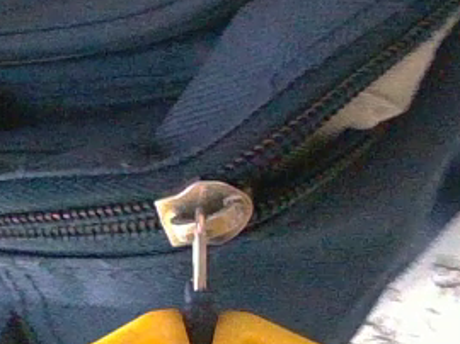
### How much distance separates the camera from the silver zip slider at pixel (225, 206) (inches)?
3.7

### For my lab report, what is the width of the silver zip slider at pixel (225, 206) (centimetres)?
1.3

